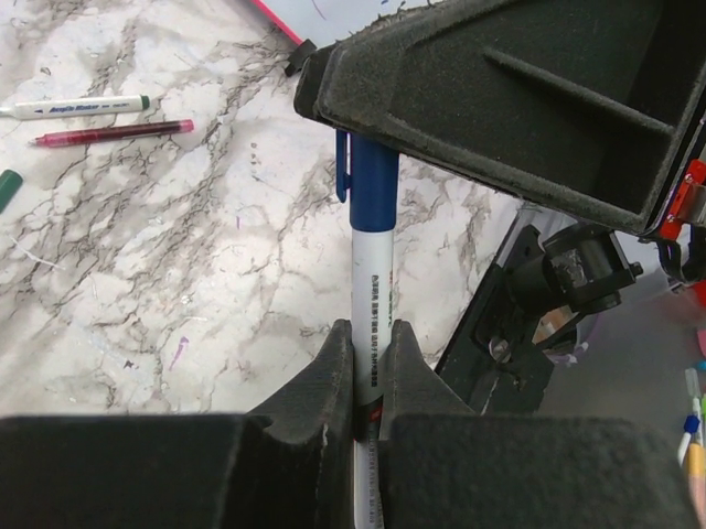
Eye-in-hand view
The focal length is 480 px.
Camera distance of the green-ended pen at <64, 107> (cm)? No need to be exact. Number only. 39
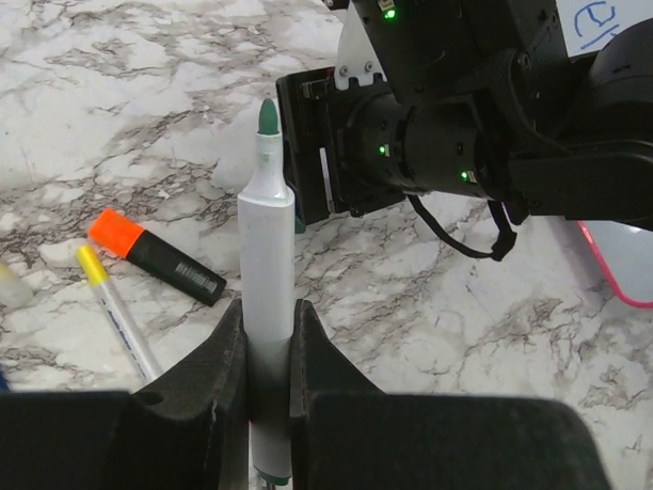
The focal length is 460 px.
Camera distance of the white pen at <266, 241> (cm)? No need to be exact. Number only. 10
